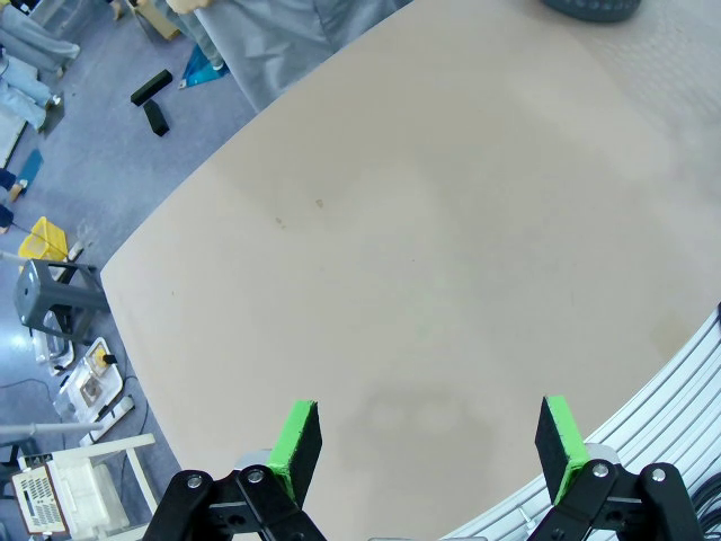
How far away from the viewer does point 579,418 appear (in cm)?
36.0

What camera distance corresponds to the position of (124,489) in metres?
1.50

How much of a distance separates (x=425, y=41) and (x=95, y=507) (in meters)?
1.57

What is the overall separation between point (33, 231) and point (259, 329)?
2200mm

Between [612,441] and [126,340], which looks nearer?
[612,441]

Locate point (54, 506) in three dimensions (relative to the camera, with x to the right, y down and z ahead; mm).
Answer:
(-960, 727, 868)

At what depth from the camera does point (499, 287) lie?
411mm

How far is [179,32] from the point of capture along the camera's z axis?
198.1 cm

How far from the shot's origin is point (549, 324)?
0.39 metres

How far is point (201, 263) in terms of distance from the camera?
1.727ft

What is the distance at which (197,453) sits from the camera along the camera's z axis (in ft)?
1.56

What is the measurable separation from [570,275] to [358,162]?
279 mm

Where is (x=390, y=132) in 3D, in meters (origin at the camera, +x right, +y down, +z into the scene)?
(0.038, -0.176, 0.481)

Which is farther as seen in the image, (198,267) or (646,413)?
(198,267)

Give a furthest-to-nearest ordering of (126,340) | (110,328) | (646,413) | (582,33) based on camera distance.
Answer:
1. (110,328)
2. (126,340)
3. (582,33)
4. (646,413)

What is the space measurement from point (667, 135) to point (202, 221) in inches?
24.70

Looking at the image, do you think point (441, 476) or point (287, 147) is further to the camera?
point (287, 147)

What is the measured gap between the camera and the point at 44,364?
1765 millimetres

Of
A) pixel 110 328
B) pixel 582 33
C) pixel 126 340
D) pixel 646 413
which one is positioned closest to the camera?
pixel 646 413

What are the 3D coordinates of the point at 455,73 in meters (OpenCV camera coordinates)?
(0.124, -0.260, 0.472)

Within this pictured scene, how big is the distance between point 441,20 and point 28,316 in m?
1.87

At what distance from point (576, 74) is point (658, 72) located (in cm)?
13.0

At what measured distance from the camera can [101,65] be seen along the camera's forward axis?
7.282 feet
